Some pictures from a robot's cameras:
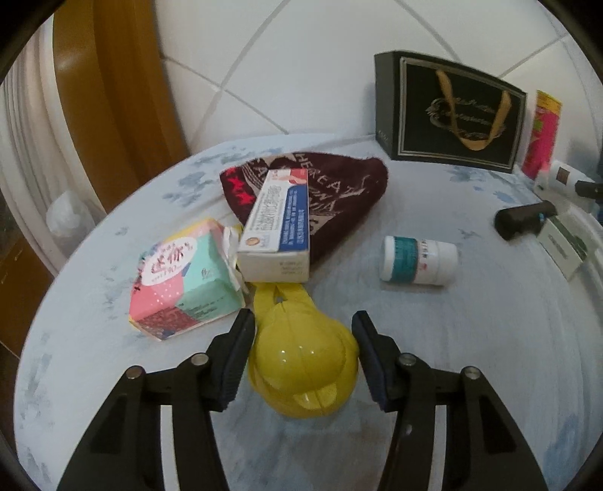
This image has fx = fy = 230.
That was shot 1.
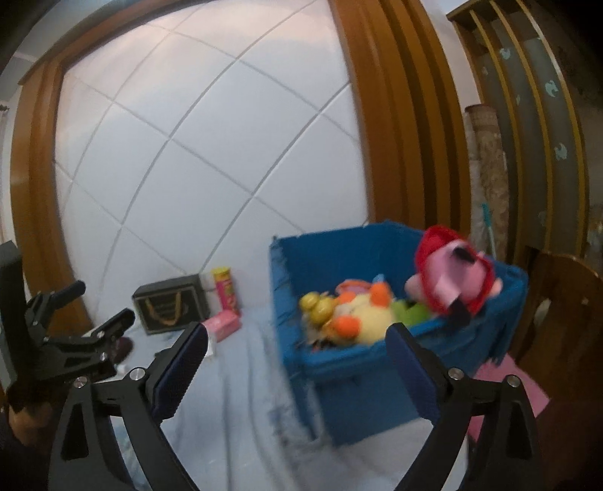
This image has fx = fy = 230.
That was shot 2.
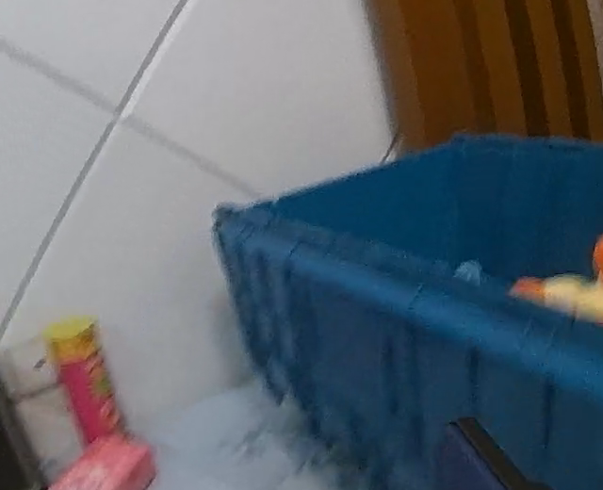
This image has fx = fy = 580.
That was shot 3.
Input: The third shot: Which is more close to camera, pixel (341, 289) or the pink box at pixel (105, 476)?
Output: Pixel (341, 289).
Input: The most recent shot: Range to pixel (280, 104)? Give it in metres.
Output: Approx. 0.867 m.
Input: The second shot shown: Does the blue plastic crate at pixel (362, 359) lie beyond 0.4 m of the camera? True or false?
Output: False.
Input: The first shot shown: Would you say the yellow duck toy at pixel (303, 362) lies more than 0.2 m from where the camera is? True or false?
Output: False.
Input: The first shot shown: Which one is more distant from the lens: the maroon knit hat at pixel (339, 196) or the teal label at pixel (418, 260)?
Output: The maroon knit hat.
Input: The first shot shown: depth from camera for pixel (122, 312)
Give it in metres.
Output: Approx. 0.176 m.
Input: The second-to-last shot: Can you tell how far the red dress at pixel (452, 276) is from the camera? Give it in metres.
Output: Approx. 0.221 m.
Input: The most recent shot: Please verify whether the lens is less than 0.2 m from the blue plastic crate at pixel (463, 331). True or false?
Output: False.
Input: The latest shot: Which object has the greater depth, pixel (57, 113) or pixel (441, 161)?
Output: Pixel (441, 161).
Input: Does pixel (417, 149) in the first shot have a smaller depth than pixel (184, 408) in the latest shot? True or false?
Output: True.
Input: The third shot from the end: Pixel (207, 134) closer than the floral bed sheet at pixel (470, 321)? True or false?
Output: False.
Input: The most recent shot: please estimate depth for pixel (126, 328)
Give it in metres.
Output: Approx. 0.803 m.
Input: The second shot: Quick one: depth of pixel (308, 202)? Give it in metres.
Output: Approx. 0.870 m.
